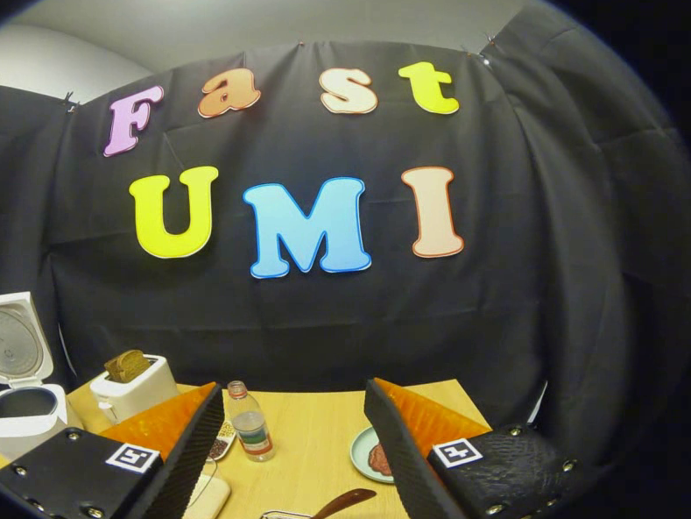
The estimated depth of the table at <333, 437> from the camera is 0.47 m.
Between pixel <147, 395> and pixel <65, 187>, the one more in the foreground is pixel <147, 395>.
Relative to the camera, pixel <321, 149> sits at a depth of 0.76 m.
Pixel <234, 369> has a depth from the camera of 0.73 m.
From the viewpoint of this photo, pixel <172, 124> is 0.71 m away.
Judging by eye, pixel <363, 252> is 0.76 m from the camera.
The distance from the camera to pixel <394, 289> is 0.76 m.
The real-world distance between pixel <234, 369> and pixel <363, 252> is approximately 0.55 m.
